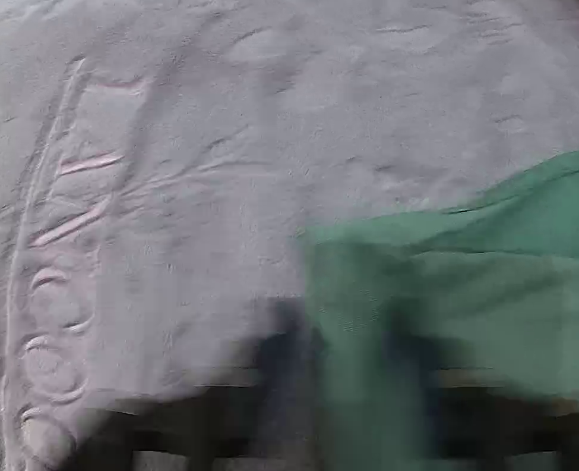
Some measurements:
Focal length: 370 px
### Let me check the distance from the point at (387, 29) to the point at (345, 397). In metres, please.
~0.151 m

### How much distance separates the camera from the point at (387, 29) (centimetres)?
~14.5 cm

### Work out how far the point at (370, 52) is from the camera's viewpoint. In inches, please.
~5.5 in

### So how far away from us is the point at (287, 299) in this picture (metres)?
~0.113 m

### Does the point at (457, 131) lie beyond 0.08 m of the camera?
Yes

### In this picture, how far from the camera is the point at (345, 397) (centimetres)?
~9.9 cm

